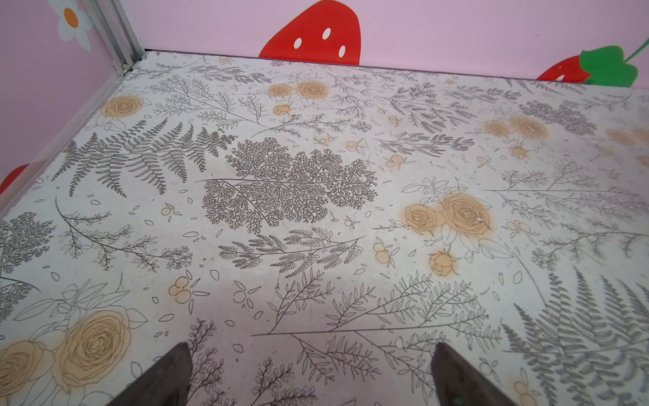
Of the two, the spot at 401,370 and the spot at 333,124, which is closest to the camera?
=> Pretty sure it's the spot at 401,370.
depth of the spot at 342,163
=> 9.6 inches or so.
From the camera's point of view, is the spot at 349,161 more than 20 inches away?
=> no
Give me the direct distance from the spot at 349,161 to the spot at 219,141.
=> approx 5.2 inches
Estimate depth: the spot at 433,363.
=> 3.7 inches or so.
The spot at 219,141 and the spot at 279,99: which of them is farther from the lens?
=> It would be the spot at 279,99.
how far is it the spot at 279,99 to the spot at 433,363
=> 11.2 inches
